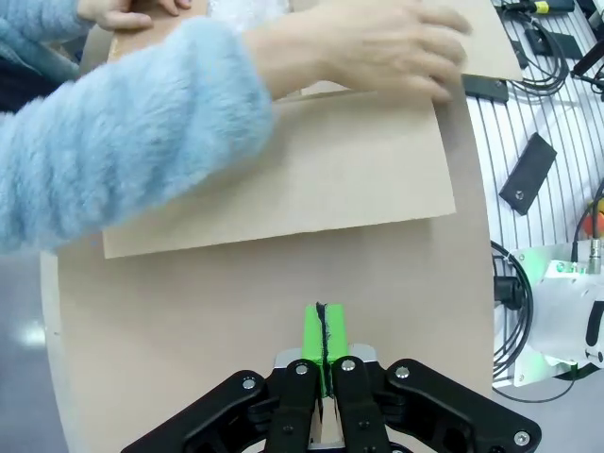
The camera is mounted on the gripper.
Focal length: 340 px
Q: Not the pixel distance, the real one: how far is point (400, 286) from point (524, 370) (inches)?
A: I'd say 12.9 inches.
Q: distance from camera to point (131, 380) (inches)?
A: It's roughly 15.5 inches from the lens.
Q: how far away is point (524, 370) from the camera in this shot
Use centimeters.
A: I'd estimate 45.6 centimeters.
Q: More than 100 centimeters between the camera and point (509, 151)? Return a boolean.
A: false
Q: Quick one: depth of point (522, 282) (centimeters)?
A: Its depth is about 45.8 centimeters.
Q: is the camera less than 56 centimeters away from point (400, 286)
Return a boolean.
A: true
